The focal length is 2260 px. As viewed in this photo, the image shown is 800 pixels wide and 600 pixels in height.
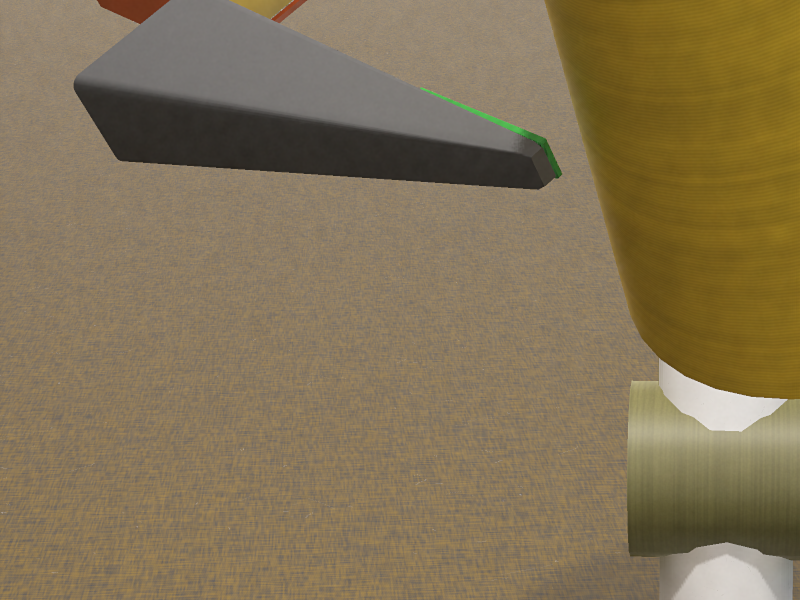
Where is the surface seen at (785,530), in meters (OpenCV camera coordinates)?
(0.152, 0.091, 0.893)

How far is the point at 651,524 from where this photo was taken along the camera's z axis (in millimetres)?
900

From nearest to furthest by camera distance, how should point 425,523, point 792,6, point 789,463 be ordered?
point 792,6, point 789,463, point 425,523

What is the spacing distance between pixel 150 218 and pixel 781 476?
1.386 m

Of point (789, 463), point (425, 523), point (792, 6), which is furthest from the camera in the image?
point (425, 523)

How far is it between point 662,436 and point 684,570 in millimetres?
59

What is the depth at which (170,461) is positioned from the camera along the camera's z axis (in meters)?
1.383

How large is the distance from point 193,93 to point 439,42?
3399 millimetres

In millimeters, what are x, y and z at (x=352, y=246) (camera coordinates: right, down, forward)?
(-43, -48, 2043)

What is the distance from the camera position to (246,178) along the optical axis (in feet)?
7.980

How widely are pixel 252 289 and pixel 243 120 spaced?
1488 mm

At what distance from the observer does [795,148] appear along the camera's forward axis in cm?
33.1

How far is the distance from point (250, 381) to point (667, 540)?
69.9 cm

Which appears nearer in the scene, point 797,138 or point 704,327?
point 797,138

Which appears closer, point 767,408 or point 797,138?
point 797,138

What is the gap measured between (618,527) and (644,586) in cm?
9.6

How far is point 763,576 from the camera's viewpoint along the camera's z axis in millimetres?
909

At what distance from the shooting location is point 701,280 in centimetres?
35.2

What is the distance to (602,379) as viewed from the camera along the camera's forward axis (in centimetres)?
155.3

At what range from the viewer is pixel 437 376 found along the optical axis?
5.157 feet

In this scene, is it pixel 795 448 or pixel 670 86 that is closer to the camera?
pixel 670 86

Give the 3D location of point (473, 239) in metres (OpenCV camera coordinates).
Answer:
(0.067, -0.055, 2.062)

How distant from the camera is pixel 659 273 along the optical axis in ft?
1.179
